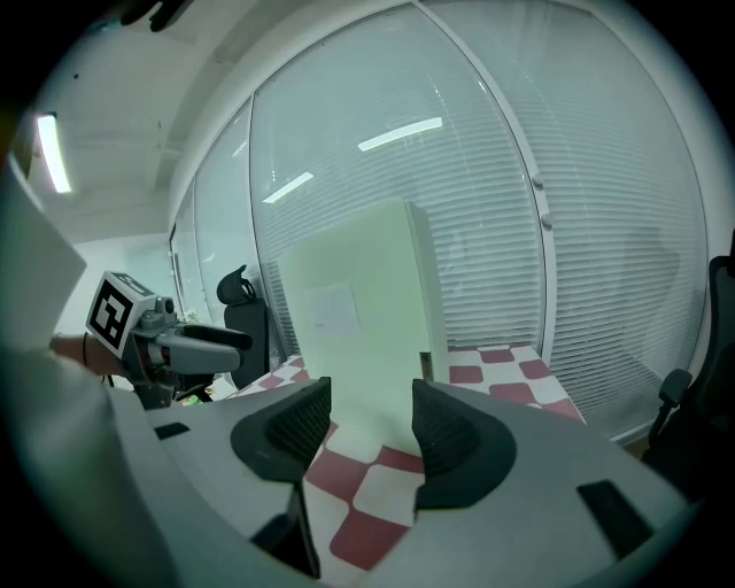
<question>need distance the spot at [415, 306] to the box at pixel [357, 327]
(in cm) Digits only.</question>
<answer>7.4</answer>
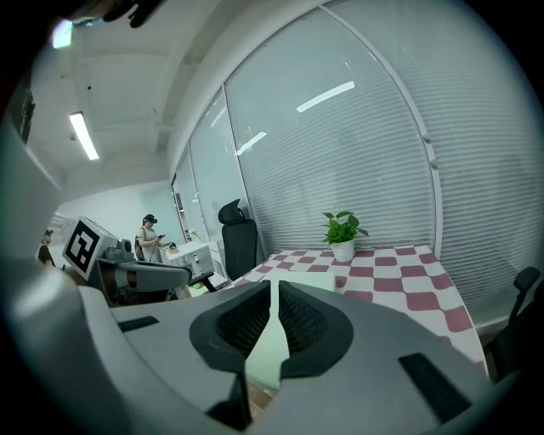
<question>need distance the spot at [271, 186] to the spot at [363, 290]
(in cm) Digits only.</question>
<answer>73.8</answer>
